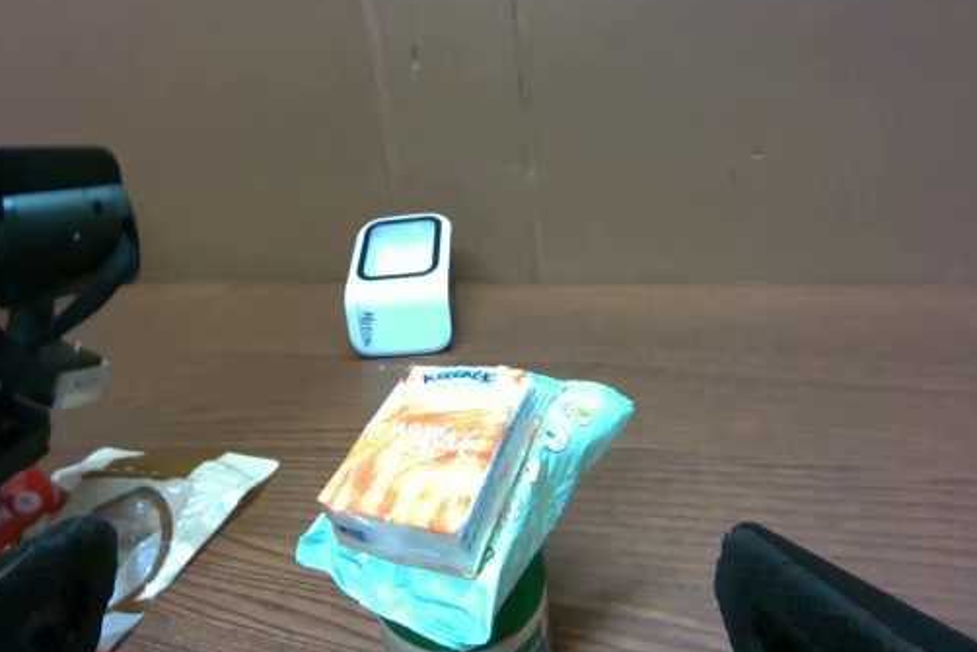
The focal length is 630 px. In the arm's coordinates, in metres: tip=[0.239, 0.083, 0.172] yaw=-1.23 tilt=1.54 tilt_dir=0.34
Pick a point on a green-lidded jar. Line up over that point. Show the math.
Green-lidded jar: at (526, 615)
Spot straight below the gripper: below the image
Gap right in the image ≈ 0.020 m
Gap up in the image ≈ 0.082 m
Image right, in the arm's axes = (cos(yaw), sin(yaw)) = (cos(-1.23), sin(-1.23)) = (0.334, -0.942)
Image up, in the arm's axes = (-sin(yaw), cos(yaw)) = (0.942, 0.334)
Move = gap right * image right + gap up * image up = 0.020 * (0.334, -0.942) + 0.082 * (0.942, 0.334) = (0.084, 0.009) m
Goal = tip + move = (0.239, 0.083) + (0.084, 0.009) = (0.323, 0.092) m
Length of the move = sqrt(0.084^2 + 0.009^2) = 0.084 m
Lined up before moving (within 0.02 m)? 0.084 >= 0.02, so no
